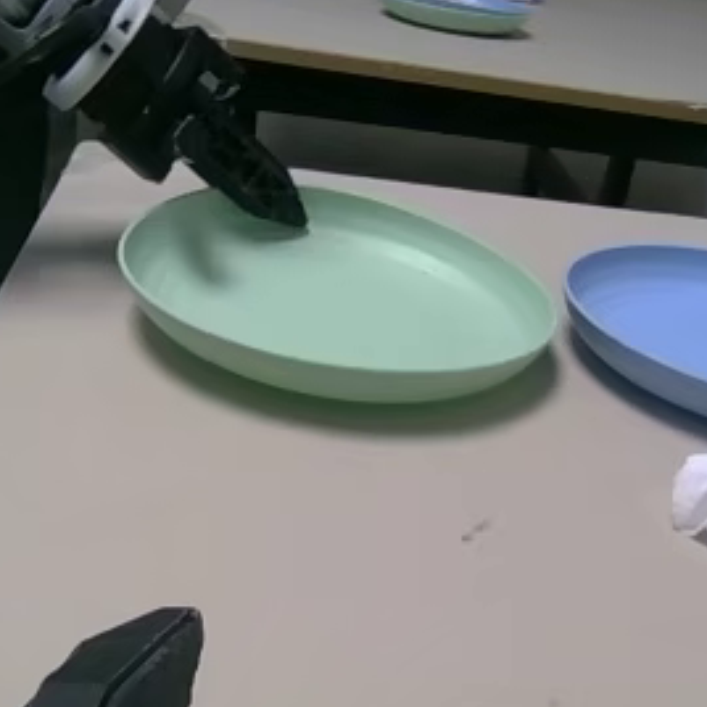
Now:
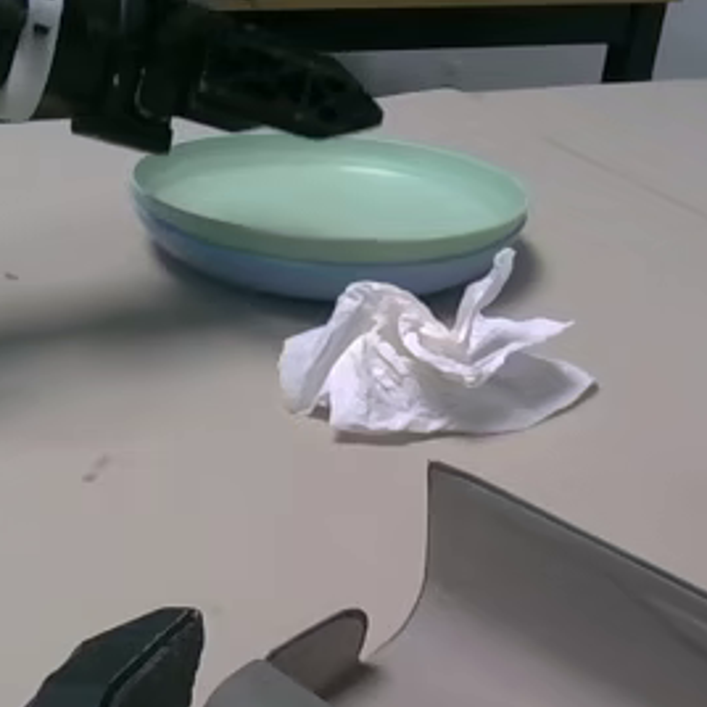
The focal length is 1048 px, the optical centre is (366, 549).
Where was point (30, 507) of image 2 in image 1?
[402, 554]
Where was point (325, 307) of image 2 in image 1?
out of view
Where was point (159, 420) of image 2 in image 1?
[542, 504]
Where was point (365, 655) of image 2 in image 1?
out of view
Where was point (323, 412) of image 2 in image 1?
out of view
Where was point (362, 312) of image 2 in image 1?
out of view
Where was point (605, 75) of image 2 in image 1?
out of view
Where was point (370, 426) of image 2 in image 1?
out of view
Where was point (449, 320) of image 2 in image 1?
out of view
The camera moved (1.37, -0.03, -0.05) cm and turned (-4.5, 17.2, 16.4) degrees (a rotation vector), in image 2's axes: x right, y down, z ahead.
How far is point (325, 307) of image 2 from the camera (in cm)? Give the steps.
Same point in image 1: out of view, so can't triangulate
Depth ~ 46.1 cm
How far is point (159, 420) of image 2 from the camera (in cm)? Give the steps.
Same point in image 1: (542, 504)
Lens distortion: small
With the camera's turn undone = (542, 504) rotated by (4.5, -17.2, -16.4) degrees = (197, 419)
Parallax in x = 197 - 159 = 38 px
Pixels from centre = 197 - 366 = -169 px
Depth = (focal length * move right - pixels from centre * move ahead) / parallax = (1048 * 1.37 - (-169) * (-0.05)) / 38 = (1435.76 - 8.45) / 38 = 1427.31 / 38 = 37.6 cm
